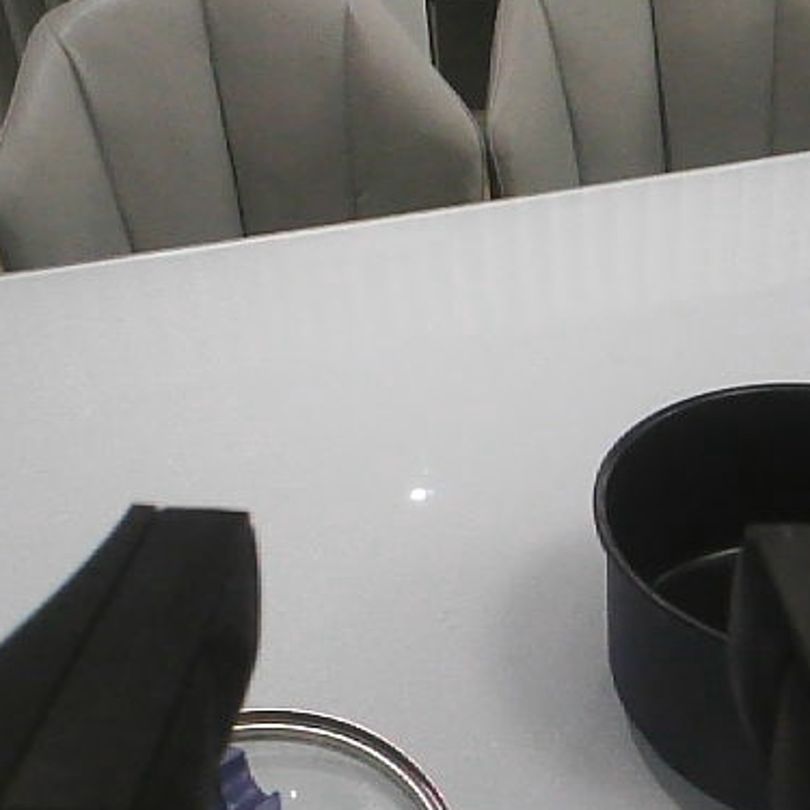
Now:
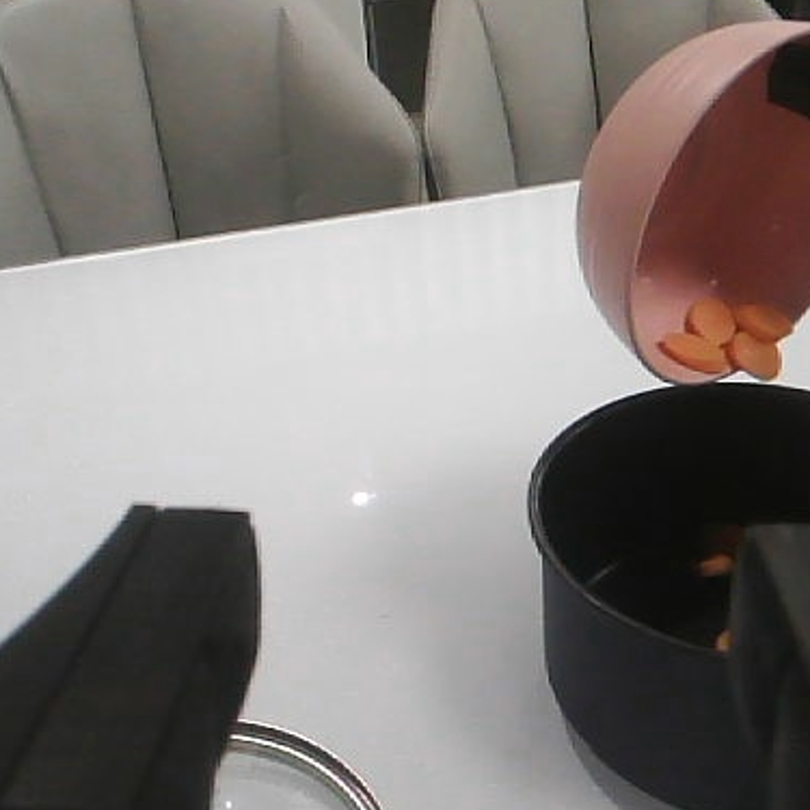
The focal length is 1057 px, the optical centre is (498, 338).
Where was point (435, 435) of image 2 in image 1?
[498, 432]
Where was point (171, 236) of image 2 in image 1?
[238, 233]
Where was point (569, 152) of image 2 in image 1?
[632, 150]
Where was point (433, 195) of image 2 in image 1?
[495, 193]
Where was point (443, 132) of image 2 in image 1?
[506, 130]
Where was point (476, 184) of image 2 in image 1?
[538, 182]
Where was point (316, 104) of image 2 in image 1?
[380, 103]
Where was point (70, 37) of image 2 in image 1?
[142, 38]
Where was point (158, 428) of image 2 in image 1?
[226, 422]
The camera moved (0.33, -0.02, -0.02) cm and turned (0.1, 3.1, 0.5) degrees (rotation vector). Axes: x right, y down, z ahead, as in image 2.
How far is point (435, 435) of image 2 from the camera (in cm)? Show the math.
Match in image 1: (498, 432)
Lens distortion: small
Corrected for the turn = (498, 432) rotated by (-0.1, -3.1, -0.5) degrees = (442, 434)
Shift in x = 442 - 435 = 7 px, too small to triangulate
Depth by eye: about 60.2 cm
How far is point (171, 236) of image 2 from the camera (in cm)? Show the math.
Match in image 1: (238, 233)
Lens distortion: small
Corrected for the turn = (238, 233) rotated by (-0.1, -3.1, -0.5) degrees = (176, 236)
Shift in x = 176 - 171 = 5 px, too small to triangulate
Depth by eye: about 114.5 cm
